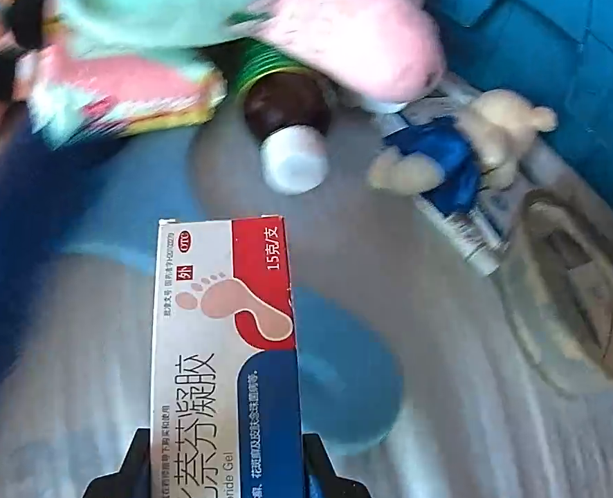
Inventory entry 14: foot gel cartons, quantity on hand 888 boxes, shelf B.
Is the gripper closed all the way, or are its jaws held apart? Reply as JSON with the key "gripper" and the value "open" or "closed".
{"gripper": "open"}

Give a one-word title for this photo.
Clutter

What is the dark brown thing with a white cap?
a bottle

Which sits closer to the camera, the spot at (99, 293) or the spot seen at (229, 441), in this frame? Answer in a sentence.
Looking at the spot at (99, 293) and the spot seen at (229, 441), the camera sits closer to the spot seen at (229, 441).

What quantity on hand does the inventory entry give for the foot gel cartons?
The entry gives 888 boxes on hand.

